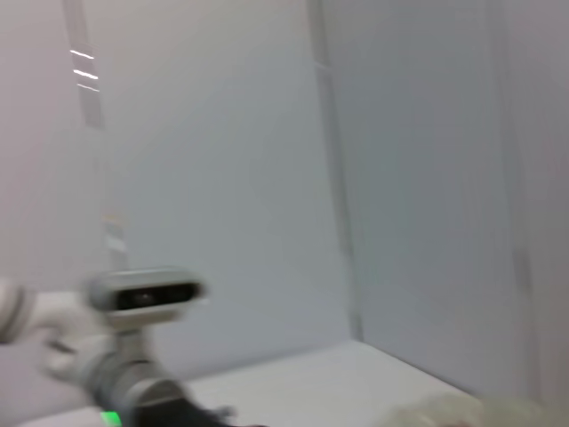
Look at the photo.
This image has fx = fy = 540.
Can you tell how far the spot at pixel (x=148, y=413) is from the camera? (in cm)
42.1 cm
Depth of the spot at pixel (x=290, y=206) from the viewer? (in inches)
38.2 in
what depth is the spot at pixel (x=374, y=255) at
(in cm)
95.9 cm
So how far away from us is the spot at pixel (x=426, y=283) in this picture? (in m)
0.841 m
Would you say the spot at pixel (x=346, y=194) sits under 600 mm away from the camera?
no
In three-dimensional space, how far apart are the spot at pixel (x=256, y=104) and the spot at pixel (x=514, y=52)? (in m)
0.445 m
